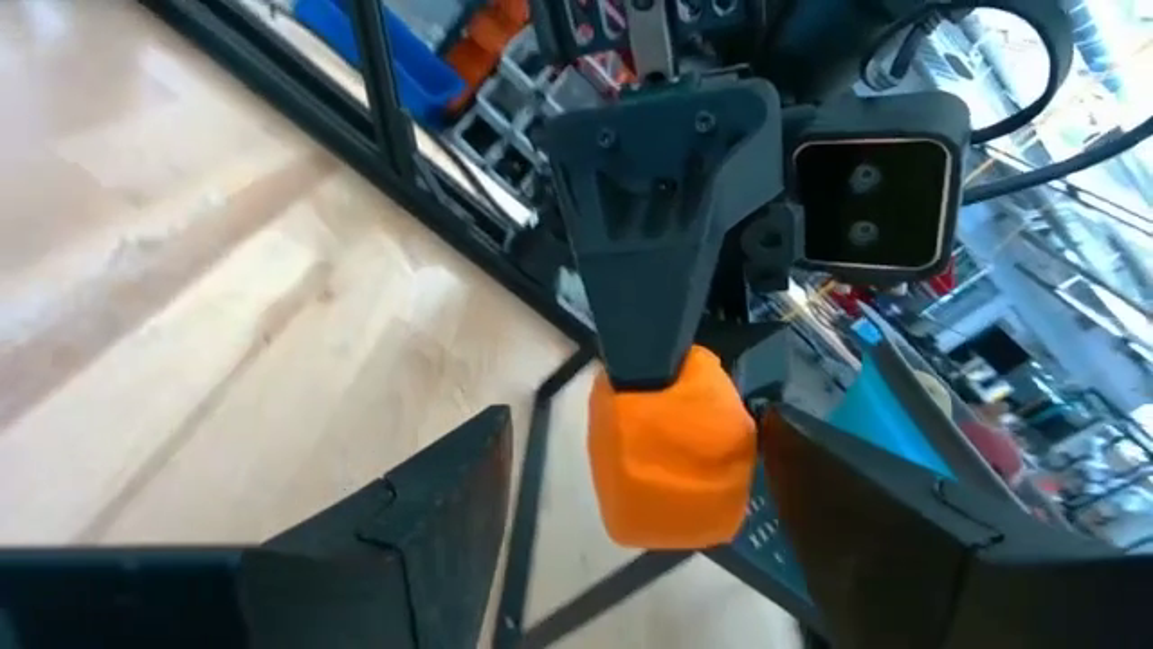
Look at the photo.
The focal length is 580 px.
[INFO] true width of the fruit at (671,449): 3 centimeters.
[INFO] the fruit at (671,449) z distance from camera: 11 centimeters.
